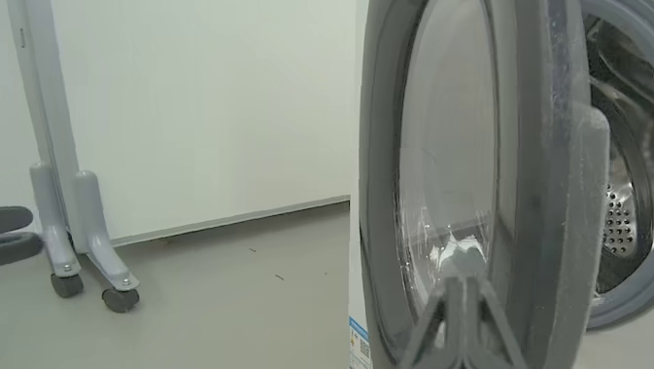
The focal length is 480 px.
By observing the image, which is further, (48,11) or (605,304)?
(48,11)

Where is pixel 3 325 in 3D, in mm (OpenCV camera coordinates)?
(-598, 269, 1000)

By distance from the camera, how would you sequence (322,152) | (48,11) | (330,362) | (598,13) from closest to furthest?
(598,13), (330,362), (48,11), (322,152)

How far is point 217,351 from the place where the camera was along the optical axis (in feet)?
2.98

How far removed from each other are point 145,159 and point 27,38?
0.898 ft

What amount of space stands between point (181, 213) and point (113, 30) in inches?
14.72

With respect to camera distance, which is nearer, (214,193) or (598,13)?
(598,13)

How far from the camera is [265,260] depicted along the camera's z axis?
4.237 ft

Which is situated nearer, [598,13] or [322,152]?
[598,13]

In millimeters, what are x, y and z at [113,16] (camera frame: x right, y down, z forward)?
(-391, -307, 1094)

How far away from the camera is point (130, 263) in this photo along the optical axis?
1.29 metres

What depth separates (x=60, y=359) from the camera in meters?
0.89

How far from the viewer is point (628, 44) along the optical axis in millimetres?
306

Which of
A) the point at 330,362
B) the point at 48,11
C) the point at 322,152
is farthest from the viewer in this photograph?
the point at 322,152

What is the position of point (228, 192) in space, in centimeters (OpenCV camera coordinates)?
(-22.5, 2.4, 123.4)

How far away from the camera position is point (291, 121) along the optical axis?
1276mm

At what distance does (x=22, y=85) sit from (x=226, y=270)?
523 millimetres

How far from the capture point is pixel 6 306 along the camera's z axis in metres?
1.07

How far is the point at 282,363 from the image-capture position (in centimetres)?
85.8

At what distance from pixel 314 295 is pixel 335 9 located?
0.69m

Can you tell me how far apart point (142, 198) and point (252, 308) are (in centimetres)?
33.5

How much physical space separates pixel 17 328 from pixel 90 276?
0.765ft

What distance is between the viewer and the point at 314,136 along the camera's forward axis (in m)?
1.31
